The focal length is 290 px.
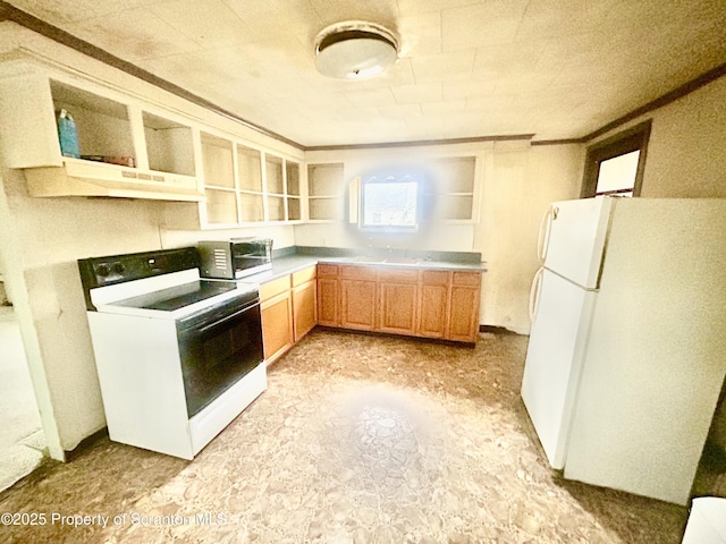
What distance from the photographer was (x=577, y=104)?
234 cm

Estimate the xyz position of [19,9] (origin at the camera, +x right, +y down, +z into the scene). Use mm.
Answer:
(-1552, -1187, 1312)

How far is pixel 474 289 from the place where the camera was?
127 inches

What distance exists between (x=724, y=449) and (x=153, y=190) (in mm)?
3591

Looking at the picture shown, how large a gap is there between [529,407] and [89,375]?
3.13 metres

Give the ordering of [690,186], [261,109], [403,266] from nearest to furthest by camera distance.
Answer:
1. [690,186]
2. [261,109]
3. [403,266]

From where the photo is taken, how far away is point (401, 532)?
1.42m

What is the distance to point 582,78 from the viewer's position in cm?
189

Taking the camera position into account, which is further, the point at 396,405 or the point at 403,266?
the point at 403,266

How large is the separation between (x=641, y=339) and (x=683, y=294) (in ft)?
0.94

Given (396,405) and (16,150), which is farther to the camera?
(396,405)

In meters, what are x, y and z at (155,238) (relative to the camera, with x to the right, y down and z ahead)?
(-1.66, -0.27, 2.33)

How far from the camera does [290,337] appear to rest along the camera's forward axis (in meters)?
3.23

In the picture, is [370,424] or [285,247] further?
[285,247]

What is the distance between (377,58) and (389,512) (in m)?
2.40

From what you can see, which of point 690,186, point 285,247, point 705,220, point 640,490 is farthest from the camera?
point 285,247

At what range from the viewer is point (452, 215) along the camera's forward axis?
376 cm

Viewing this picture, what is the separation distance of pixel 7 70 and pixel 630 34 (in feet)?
10.0

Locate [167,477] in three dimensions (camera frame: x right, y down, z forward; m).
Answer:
(-1.17, 1.23, 1.73)

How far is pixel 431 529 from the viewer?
1438mm

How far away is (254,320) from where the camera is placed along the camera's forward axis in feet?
7.93

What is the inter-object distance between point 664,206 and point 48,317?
3.35 meters

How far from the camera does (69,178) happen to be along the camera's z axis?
1.49m
